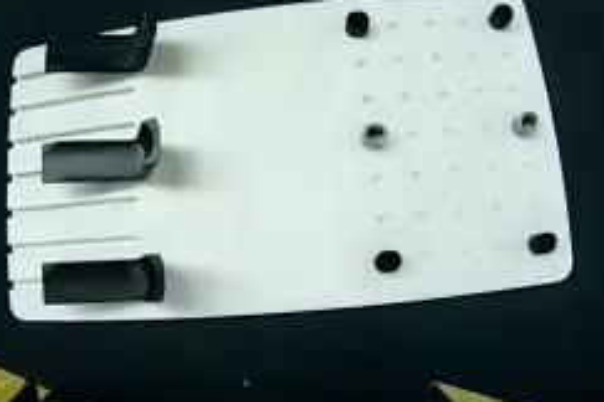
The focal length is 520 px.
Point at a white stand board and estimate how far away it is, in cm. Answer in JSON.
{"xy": [269, 209], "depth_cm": 25.4}
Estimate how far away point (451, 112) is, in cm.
24.5
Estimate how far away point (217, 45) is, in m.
0.270
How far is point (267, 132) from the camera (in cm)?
25.9
